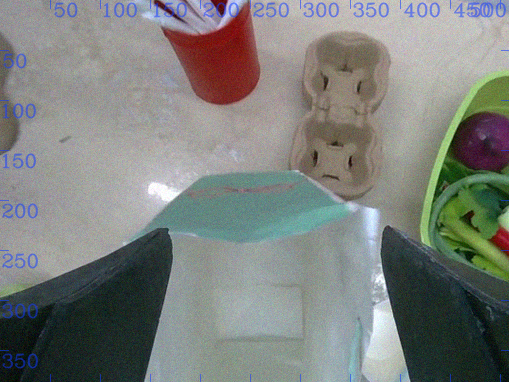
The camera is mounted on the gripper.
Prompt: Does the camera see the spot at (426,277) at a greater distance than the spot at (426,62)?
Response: No

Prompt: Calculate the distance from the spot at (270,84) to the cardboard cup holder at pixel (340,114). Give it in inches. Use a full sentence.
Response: The straight-line distance between the spot at (270,84) and the cardboard cup holder at pixel (340,114) is 5.7 in.

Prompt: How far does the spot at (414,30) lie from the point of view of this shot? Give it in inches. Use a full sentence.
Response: The distance between the lens and the spot at (414,30) is 21.4 in.

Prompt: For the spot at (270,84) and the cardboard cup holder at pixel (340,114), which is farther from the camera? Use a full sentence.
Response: Comparing the spot at (270,84) with the cardboard cup holder at pixel (340,114), the object at greater depth is the spot at (270,84).

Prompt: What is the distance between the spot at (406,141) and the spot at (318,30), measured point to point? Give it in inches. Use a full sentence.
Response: Measured in 3D, the distance from the spot at (406,141) to the spot at (318,30) is 8.5 in.

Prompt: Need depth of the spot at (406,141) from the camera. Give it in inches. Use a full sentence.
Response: The spot at (406,141) is at a depth of 19.7 in.

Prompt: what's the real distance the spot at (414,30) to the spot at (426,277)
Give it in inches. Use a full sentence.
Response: The spot at (426,277) lies at a distance from the spot at (414,30) of about 21.7 in.

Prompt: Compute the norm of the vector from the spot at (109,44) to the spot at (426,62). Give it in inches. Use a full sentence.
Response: The direct distance between the spot at (109,44) and the spot at (426,62) works out to 19.0 in.

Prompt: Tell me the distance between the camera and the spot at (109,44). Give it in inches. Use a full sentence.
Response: The range from the camera to the spot at (109,44) is 23.3 in.

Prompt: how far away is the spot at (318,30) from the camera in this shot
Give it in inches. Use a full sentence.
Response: In camera coordinates, the spot at (318,30) has a depth of 22.0 in.

